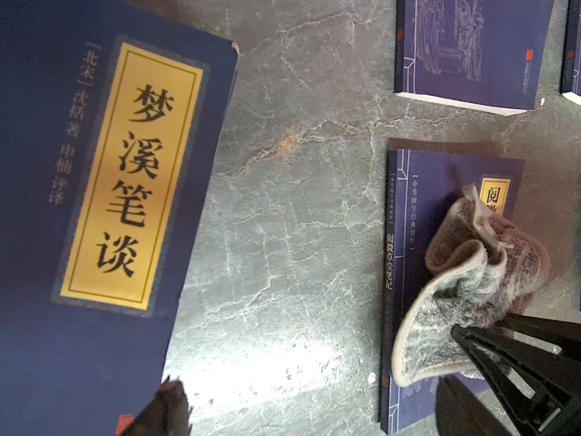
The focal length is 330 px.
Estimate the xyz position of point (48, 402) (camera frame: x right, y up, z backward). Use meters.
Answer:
(-0.088, -0.063, -0.127)

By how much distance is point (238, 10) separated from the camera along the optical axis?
0.169 m

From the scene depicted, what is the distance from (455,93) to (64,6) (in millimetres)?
228

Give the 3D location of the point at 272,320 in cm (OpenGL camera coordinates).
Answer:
(-1.0, -5.6, -19.3)

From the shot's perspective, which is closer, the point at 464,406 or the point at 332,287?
the point at 464,406

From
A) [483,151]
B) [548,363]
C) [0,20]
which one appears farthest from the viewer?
[483,151]

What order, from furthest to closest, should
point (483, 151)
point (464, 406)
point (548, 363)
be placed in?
point (483, 151) > point (548, 363) > point (464, 406)

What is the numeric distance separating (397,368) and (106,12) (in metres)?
0.240

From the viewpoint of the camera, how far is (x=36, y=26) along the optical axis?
11.9 cm

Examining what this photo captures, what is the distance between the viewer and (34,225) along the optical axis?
0.405 feet

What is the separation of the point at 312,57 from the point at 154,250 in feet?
0.434

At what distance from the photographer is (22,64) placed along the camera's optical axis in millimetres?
119

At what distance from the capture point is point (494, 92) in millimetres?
241

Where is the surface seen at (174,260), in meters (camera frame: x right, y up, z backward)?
(-0.045, -0.016, -0.133)

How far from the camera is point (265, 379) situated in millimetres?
194

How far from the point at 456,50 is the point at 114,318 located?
257mm

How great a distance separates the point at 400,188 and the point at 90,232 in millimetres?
175

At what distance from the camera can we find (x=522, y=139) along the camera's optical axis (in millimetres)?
285

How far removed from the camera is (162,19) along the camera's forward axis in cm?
12.9

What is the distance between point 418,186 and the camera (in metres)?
0.222

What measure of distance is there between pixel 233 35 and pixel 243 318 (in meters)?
0.141

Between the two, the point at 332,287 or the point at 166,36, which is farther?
the point at 332,287

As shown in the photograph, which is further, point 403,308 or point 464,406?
point 403,308
